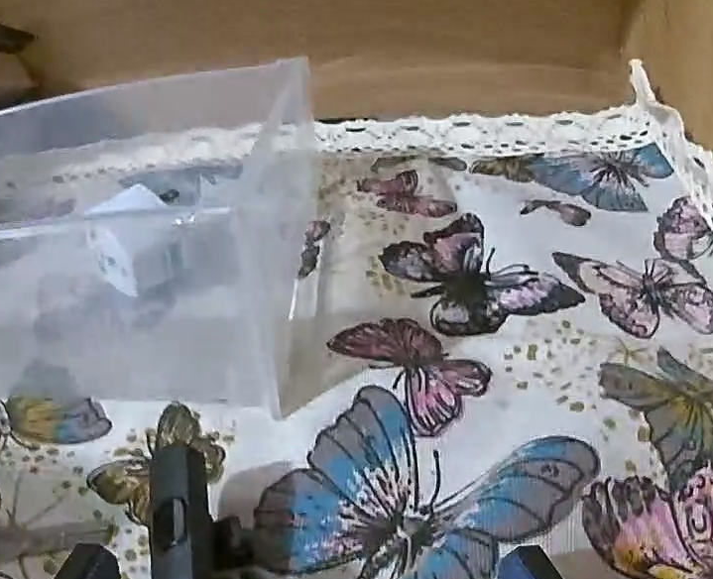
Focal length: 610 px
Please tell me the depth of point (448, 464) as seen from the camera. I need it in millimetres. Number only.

171

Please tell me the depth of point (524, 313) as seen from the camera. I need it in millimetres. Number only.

228

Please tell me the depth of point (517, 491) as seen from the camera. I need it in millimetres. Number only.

137

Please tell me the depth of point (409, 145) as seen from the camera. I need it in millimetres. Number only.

364

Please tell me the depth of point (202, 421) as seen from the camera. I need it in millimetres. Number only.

190

